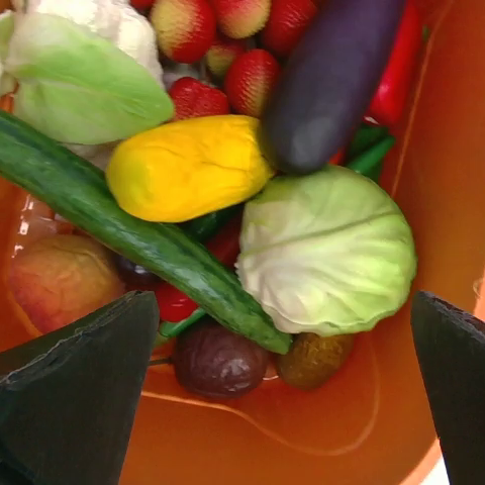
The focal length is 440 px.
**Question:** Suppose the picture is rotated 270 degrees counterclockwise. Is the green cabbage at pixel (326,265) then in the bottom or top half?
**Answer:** Bottom.

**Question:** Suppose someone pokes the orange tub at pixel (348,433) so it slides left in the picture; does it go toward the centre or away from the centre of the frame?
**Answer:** Toward the centre.

